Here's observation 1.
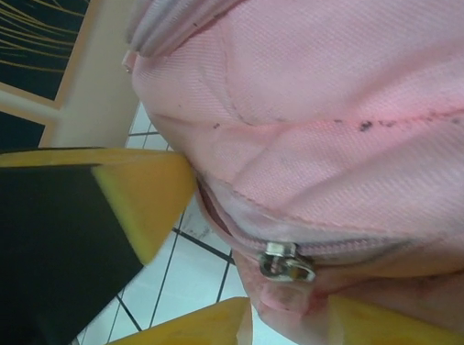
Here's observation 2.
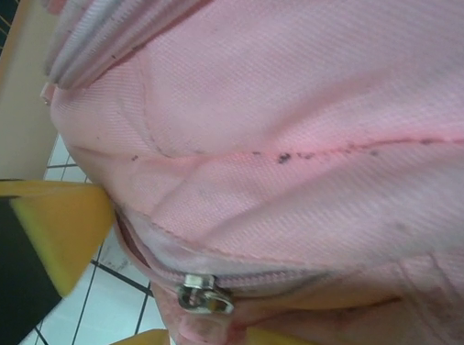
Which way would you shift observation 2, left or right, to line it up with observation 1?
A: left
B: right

B

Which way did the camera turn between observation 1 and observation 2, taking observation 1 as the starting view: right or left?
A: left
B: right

B

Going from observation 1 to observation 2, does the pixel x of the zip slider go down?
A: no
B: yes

B

